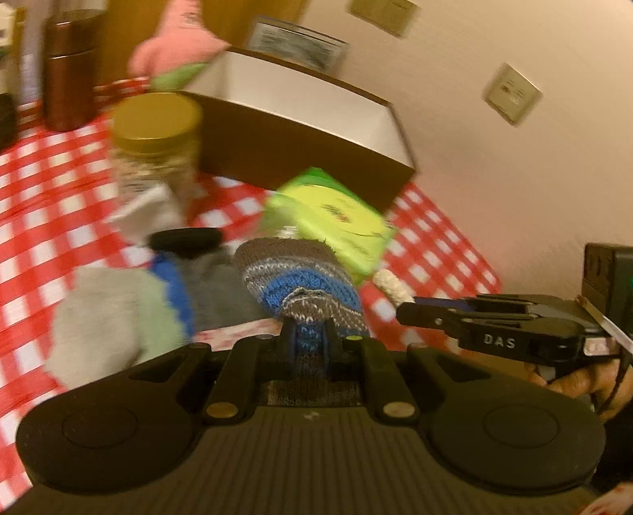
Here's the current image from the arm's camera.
1. distance from camera to point (215,39) (mm)? Return JSON.
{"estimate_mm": 438}
2. What depth does the camera see point (278,154) at (mm)? Return JSON.
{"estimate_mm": 376}
3. Check whether the distance from the camera to point (348,356) is below 75 mm. Return JSON.
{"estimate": false}
